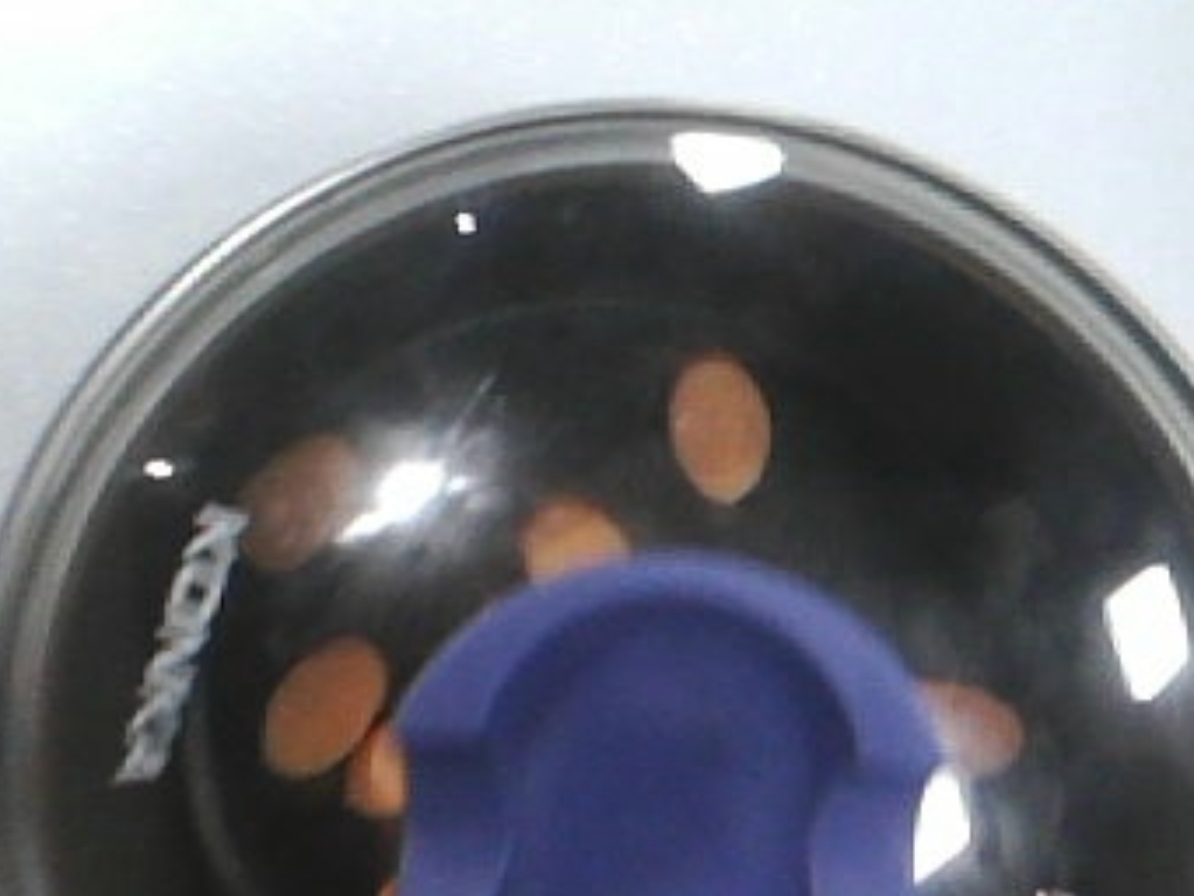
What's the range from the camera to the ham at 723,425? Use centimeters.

30.1cm

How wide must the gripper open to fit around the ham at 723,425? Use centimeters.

1.8cm

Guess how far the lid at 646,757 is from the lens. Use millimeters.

178mm

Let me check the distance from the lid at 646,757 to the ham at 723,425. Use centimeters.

13.4cm

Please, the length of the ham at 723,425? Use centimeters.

2.6cm

